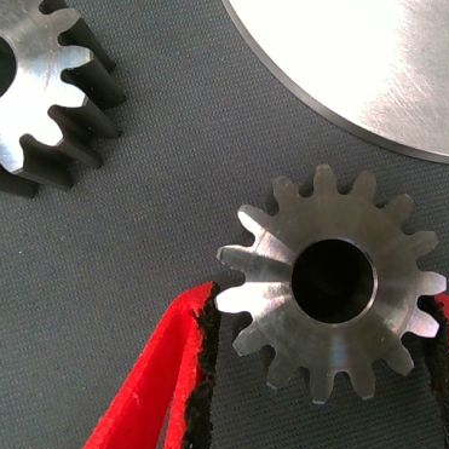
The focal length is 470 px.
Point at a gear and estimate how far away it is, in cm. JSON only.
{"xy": [357, 253], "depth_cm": 9.0}
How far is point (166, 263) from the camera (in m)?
0.104
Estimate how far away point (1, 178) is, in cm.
8.7
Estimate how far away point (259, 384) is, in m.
0.102
